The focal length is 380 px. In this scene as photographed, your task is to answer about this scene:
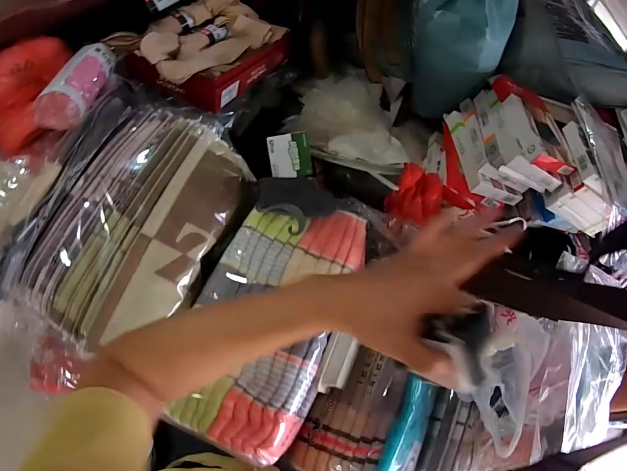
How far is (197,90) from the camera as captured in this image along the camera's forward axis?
531 mm

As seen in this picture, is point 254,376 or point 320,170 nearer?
point 254,376

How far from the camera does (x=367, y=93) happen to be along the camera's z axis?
33.11 inches

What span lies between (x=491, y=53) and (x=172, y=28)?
1.854 feet

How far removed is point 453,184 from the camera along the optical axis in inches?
27.16

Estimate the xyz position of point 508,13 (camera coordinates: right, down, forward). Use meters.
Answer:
(0.366, -0.422, 0.546)

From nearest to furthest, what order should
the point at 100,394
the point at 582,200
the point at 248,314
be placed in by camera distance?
1. the point at 100,394
2. the point at 248,314
3. the point at 582,200

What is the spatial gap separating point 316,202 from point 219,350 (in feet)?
0.83

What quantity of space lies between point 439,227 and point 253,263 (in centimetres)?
25.4

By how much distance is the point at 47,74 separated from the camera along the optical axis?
46.3 centimetres

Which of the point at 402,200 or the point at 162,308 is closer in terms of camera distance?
the point at 162,308

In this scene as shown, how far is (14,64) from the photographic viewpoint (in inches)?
17.44

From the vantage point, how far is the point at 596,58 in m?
0.56

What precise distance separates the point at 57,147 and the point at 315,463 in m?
0.60

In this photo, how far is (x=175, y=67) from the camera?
526 millimetres

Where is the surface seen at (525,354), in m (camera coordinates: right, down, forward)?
(0.330, 0.178, 0.494)

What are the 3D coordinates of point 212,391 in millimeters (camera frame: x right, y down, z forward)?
(-117, 179, 395)

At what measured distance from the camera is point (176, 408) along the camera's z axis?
0.38 meters

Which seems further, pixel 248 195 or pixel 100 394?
pixel 248 195

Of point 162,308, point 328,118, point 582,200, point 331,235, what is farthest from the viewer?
point 328,118

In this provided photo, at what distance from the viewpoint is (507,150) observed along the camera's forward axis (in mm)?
581

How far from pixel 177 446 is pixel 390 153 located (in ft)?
2.23

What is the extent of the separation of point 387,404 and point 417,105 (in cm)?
68.3
